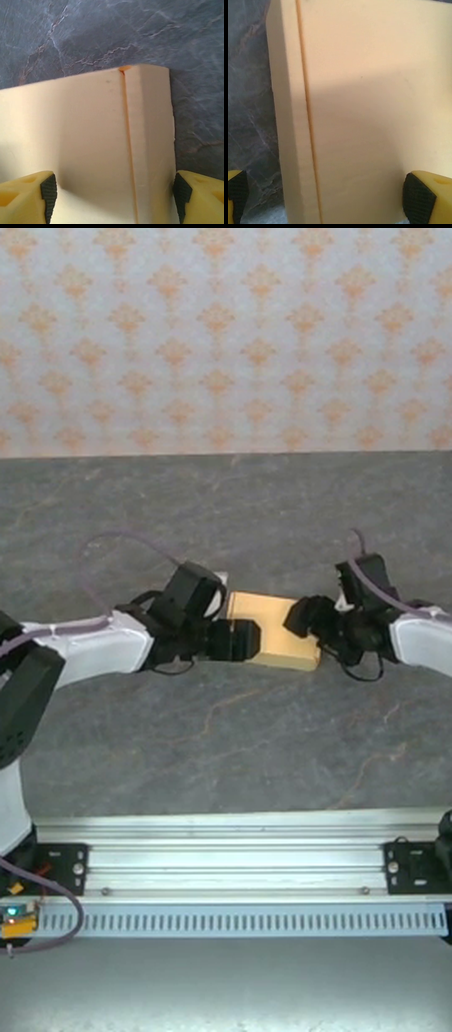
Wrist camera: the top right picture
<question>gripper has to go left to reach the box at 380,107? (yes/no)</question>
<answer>No</answer>
